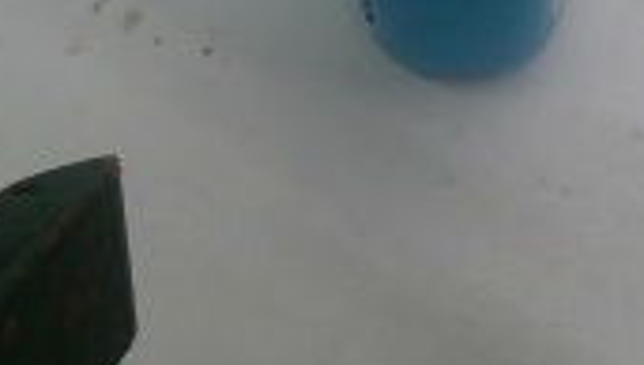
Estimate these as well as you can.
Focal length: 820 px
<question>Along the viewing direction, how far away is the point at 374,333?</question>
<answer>Depth: 19 centimeters.</answer>
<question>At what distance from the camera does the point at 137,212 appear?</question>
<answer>I'd estimate 21 centimeters.</answer>
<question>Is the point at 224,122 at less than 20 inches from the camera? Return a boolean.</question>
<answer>True</answer>
